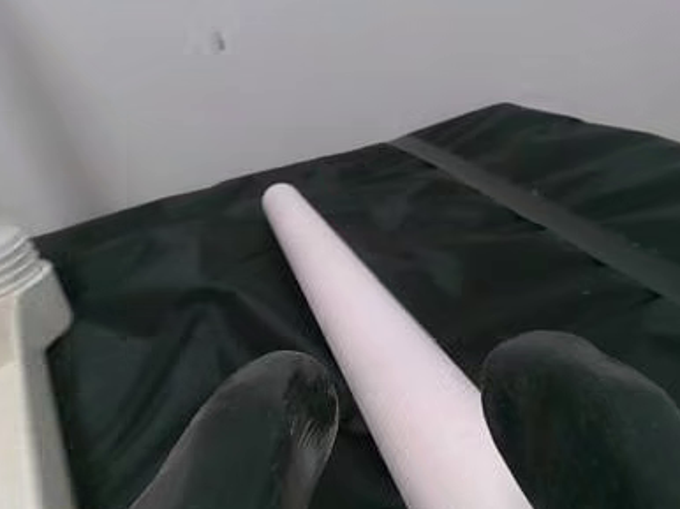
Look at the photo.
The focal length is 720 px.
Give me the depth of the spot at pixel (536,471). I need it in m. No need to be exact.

0.08

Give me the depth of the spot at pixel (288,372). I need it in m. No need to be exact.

0.09

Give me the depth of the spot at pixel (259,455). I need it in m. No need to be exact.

0.07

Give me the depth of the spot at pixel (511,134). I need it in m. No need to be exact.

0.55

